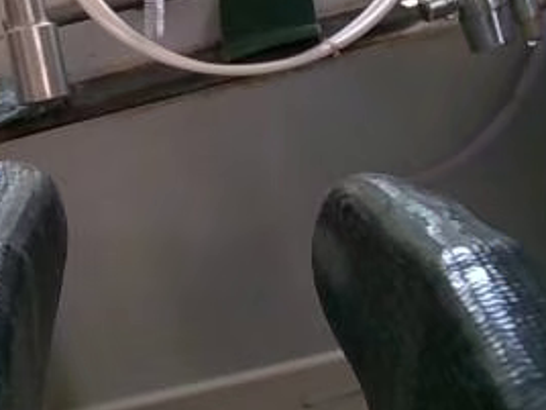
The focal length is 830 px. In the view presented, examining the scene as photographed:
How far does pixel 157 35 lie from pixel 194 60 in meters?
0.030

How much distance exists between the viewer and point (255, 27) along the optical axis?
0.521 meters

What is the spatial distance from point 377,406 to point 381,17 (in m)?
0.434

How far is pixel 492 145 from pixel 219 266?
191 millimetres

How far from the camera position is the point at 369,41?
504mm

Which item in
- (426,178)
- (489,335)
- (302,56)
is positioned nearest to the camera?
(489,335)

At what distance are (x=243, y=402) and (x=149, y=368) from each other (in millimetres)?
68

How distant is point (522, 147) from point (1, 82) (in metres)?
0.340

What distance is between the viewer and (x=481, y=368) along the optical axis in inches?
2.65

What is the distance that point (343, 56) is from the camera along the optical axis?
1.659ft

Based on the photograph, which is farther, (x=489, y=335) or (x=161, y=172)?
(x=161, y=172)

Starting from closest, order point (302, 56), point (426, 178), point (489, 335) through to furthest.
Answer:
point (489, 335), point (302, 56), point (426, 178)

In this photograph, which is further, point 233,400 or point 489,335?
point 233,400

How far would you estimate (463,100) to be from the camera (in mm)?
529

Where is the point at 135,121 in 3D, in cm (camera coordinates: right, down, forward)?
(-8.6, -5.3, 50.0)

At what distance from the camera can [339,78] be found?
1.677 feet

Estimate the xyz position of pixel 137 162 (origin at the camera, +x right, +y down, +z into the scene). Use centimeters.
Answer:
(-8.7, -2.8, 51.1)

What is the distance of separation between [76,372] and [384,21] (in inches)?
12.26

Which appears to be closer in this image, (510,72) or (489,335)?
(489,335)

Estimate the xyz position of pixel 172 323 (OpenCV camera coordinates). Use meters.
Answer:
(-0.070, 0.080, 0.555)

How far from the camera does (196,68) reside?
47.9 centimetres

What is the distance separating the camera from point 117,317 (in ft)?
1.797

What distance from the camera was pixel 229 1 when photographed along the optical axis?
52.9 cm
